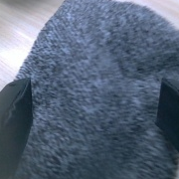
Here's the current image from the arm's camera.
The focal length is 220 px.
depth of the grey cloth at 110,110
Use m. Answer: Looks like 0.117 m.
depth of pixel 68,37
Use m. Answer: Looks like 0.155 m.
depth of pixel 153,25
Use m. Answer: Looks like 0.145 m.
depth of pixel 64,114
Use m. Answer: Looks like 0.119 m.
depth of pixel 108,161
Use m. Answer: Looks like 0.103 m.
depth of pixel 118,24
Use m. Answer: Looks like 0.153 m.
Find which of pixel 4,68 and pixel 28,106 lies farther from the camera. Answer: That's pixel 4,68.
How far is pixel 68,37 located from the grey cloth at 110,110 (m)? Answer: I get 0.067 m.
